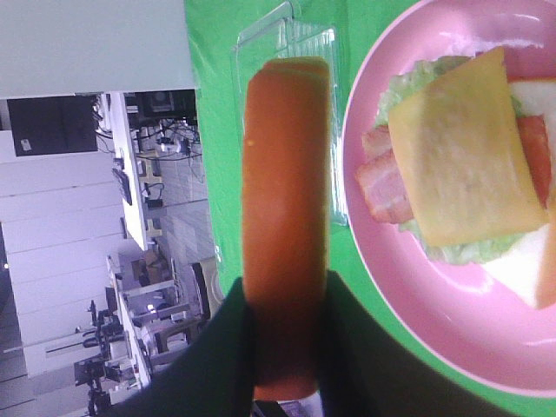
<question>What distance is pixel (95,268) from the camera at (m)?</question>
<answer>5.227</answer>
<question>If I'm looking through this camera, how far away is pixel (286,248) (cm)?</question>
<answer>8.9</answer>
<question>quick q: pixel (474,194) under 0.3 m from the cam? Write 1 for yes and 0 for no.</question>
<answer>1</answer>
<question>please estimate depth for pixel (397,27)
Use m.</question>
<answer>0.254</answer>
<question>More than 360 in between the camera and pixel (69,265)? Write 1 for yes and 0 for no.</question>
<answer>0</answer>
